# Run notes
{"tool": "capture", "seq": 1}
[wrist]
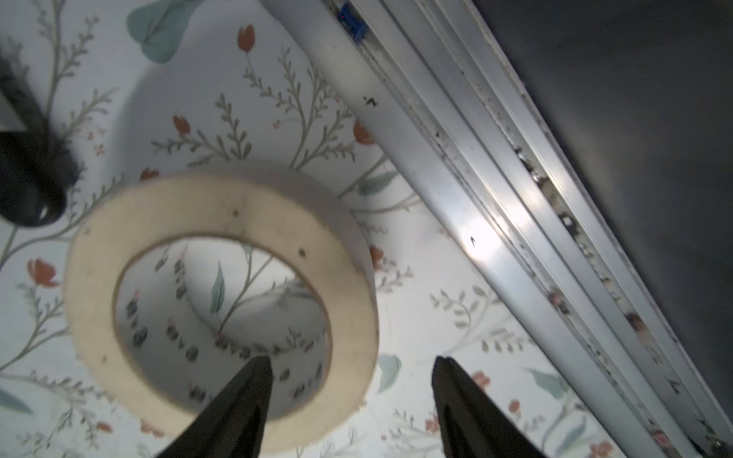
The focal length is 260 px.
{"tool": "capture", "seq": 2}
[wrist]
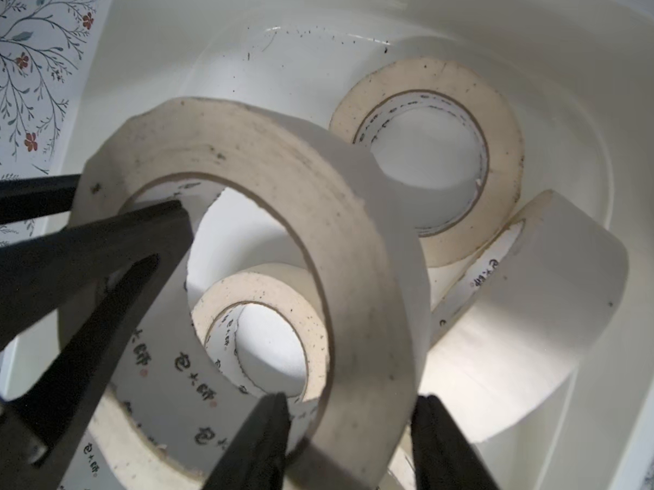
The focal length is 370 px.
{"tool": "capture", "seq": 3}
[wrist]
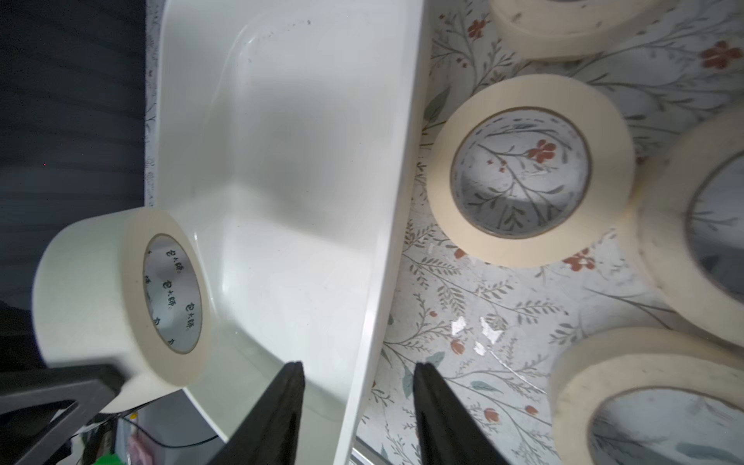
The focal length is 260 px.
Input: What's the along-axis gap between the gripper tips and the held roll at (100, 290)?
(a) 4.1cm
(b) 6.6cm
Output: a
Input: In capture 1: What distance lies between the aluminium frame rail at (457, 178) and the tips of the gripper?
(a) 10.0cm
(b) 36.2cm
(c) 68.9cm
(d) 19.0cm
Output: a
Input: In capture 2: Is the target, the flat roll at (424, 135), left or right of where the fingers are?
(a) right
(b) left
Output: a
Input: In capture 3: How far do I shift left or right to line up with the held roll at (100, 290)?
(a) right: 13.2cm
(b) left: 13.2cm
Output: b
